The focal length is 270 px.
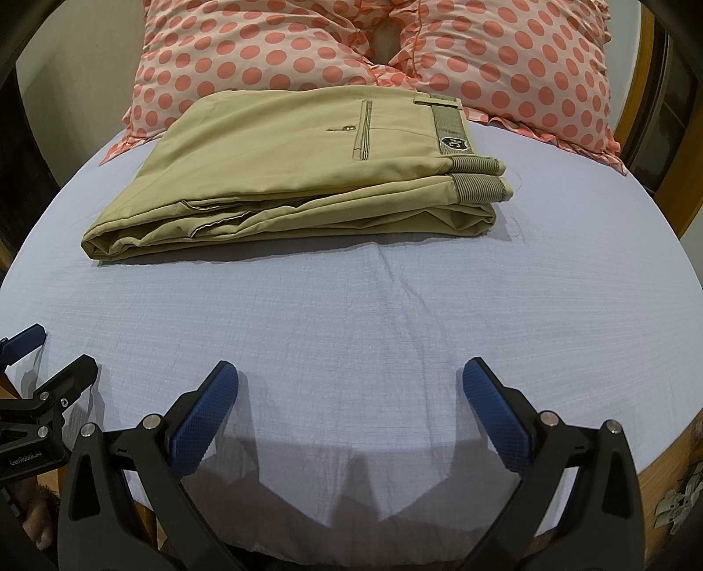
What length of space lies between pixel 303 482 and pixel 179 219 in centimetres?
15.9

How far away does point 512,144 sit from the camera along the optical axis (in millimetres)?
253

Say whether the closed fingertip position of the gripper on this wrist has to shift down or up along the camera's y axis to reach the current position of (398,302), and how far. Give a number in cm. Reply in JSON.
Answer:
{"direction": "up", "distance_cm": 2.9}

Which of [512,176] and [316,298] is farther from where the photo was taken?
[512,176]

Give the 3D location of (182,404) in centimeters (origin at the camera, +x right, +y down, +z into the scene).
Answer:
(-5.5, 3.9, 7.1)

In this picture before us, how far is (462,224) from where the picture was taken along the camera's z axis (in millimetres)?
154

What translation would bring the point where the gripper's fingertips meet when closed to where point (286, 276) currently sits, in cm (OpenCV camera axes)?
(-3.6, -4.2, 1.4)

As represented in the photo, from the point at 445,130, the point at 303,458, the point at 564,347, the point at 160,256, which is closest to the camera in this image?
the point at 303,458

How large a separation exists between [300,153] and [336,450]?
17.5cm

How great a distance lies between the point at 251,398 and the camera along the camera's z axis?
0.349ft

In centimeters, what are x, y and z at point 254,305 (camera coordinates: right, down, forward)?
(-4.9, 1.0, 13.3)

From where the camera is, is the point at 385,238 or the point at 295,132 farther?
the point at 295,132

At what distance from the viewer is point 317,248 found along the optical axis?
15.4cm

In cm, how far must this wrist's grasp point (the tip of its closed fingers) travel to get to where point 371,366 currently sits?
1.6

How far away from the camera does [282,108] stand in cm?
21.0

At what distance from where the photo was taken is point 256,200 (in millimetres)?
146

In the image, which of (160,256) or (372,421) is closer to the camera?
(372,421)

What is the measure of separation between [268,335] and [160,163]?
0.220 meters

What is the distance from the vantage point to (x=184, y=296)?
0.447 ft

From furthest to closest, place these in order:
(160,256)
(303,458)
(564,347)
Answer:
(160,256), (564,347), (303,458)

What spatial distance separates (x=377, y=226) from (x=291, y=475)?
135mm

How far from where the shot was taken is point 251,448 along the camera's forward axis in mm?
93

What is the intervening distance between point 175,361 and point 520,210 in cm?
25.1

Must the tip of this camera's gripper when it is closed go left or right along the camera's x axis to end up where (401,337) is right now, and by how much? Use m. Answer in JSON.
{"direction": "right", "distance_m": 0.022}

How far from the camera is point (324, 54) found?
0.865 ft

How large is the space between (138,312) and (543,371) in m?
0.232

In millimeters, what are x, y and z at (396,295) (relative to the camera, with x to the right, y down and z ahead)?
(23, 4, 135)
